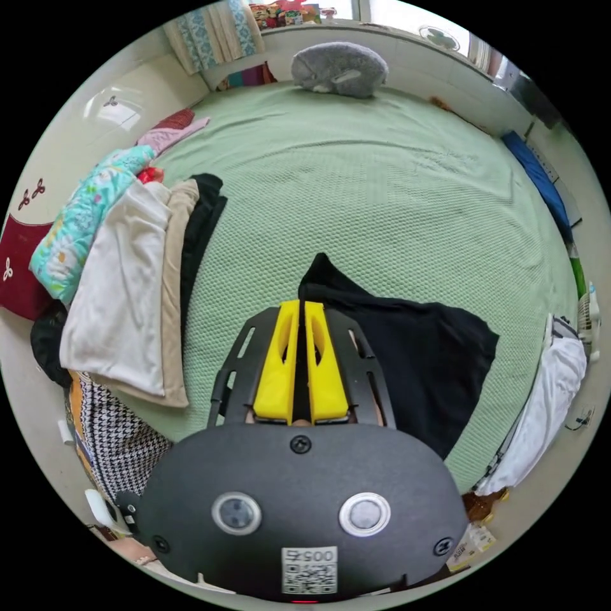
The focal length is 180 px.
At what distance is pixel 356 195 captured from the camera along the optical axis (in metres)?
0.242

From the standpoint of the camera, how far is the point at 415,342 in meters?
0.188

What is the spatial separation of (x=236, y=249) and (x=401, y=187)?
29.3 cm

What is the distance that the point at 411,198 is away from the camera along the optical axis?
23.3 centimetres

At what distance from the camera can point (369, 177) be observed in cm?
24.9

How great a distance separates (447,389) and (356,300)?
17.0cm

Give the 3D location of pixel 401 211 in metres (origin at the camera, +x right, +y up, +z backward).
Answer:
(0.147, 0.149, -0.230)

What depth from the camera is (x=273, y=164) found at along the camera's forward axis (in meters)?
0.271

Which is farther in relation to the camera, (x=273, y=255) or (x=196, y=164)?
(x=196, y=164)

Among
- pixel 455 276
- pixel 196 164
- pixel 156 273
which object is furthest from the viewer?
pixel 196 164

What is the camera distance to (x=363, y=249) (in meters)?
0.227

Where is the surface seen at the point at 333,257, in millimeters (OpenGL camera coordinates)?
(34, 66, -228)

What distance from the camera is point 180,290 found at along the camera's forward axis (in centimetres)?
20.6

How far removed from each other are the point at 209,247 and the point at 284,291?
0.146 meters

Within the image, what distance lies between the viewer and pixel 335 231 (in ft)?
0.768

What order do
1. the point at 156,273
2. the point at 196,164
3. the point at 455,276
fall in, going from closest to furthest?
the point at 156,273, the point at 455,276, the point at 196,164

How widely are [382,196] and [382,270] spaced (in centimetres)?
13.3

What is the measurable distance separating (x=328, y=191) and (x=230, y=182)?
0.191 metres

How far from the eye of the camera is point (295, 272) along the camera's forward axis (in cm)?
22.9

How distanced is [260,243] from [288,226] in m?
0.047

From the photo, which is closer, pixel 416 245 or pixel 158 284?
pixel 158 284

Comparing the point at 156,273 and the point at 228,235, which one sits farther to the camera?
the point at 228,235

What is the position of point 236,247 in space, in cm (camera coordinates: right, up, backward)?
(-10.6, 8.9, -24.3)
